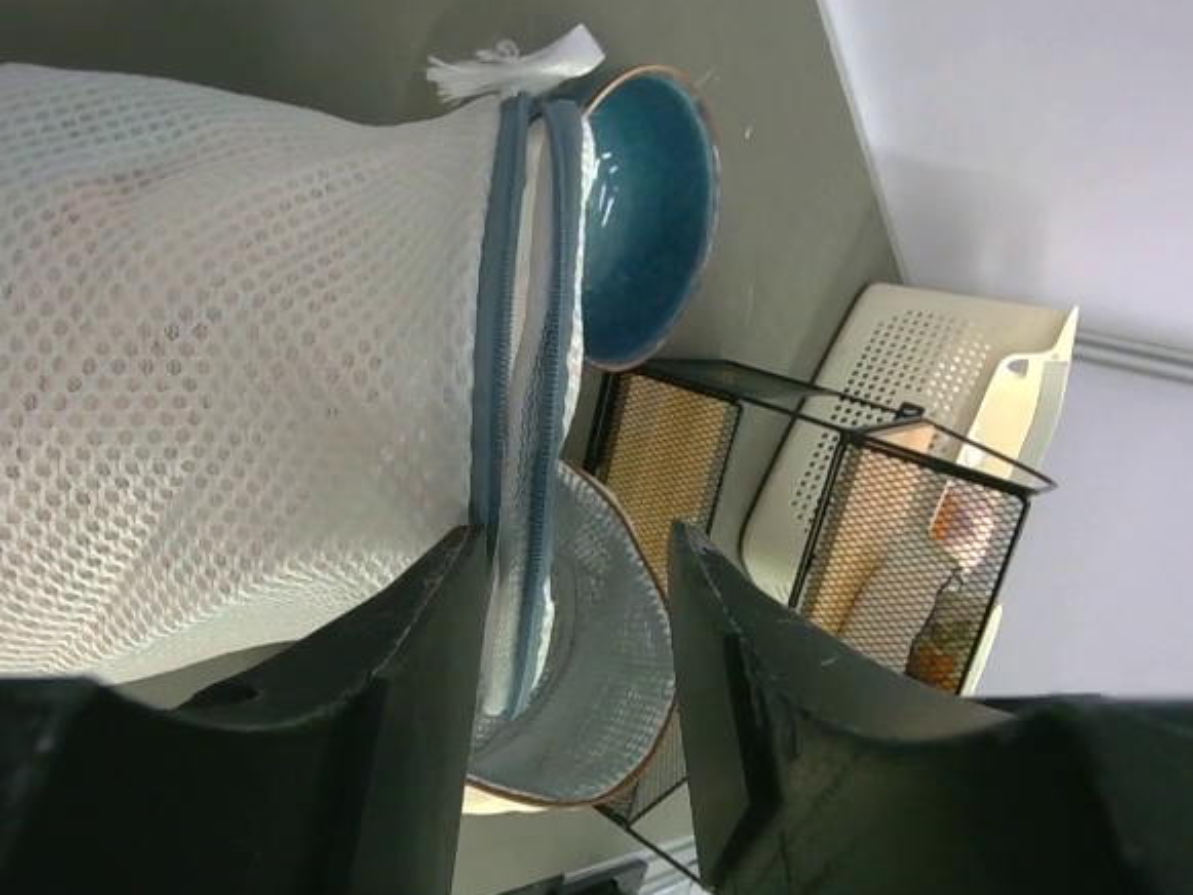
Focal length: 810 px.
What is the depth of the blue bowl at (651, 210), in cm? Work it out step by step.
True span ≈ 13.6 cm
Edges: (640, 68), (656, 347)
Apparent span = sqrt((656 - 640)^2 + (347 - 68)^2) = 279 px
Depth = focal length * true span / apparent span = 810 * 13.6 / 279 = 39.5 cm
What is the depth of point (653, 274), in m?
0.434
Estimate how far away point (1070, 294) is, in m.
0.890
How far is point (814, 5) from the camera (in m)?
0.577
